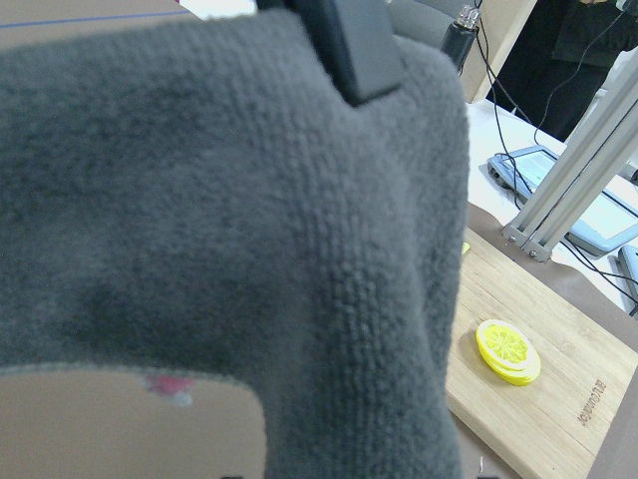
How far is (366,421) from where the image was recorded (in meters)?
0.079

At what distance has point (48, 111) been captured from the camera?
64 millimetres

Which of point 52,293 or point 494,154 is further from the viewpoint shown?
point 494,154

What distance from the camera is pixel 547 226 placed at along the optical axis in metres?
0.598

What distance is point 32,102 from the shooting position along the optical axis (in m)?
0.063

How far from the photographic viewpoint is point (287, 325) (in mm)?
82

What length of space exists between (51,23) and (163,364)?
87.4 cm

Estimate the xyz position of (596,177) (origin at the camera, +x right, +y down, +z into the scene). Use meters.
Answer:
(0.323, -0.071, 0.537)

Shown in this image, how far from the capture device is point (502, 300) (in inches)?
20.95

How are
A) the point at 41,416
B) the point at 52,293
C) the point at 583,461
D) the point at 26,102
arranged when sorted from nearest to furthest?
the point at 26,102, the point at 52,293, the point at 41,416, the point at 583,461

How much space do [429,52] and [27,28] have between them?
86.4cm

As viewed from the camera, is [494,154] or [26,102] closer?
[26,102]

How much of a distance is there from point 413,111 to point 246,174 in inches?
1.27

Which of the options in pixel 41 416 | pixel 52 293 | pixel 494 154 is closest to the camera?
pixel 52 293

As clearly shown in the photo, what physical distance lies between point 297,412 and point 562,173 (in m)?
0.570

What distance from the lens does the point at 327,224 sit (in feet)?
0.234

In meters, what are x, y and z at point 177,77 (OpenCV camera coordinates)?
(-0.020, -0.023, 0.065)

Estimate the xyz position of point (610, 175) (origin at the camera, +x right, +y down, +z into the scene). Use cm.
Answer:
(33.4, -7.2, 52.9)

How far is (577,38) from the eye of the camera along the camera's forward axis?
1.246 meters

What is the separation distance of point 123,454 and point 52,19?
753mm

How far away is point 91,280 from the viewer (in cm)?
8.3

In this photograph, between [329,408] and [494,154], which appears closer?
[329,408]
